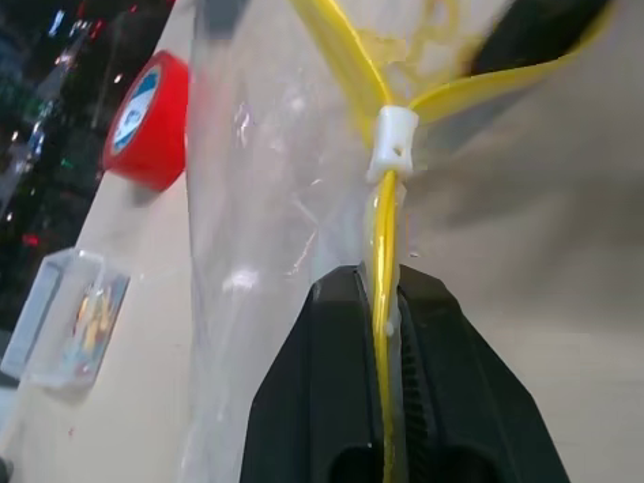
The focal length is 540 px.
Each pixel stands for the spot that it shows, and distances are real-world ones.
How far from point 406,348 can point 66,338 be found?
432 mm

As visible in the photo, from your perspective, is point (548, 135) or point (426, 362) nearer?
point (426, 362)

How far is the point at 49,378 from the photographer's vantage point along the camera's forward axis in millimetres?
415

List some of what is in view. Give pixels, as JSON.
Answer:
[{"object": "clear plastic bag", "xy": [292, 154]}]

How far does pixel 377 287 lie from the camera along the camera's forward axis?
8.0 centimetres

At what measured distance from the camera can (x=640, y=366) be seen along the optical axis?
4.75 inches

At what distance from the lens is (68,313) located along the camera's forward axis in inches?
18.00

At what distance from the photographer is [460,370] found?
6.7cm

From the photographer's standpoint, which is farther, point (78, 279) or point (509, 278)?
point (78, 279)

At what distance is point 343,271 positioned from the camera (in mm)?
86

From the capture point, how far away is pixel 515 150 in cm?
16.9

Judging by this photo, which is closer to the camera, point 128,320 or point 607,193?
point 607,193

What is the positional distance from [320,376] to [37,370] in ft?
1.524

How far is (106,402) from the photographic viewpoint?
0.355 metres

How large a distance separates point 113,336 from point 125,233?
0.103 m

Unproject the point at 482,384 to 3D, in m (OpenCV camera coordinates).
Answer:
(0.020, 0.018, 0.066)

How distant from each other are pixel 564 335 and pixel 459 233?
49 mm

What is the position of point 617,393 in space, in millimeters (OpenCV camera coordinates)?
(67, 35, 122)
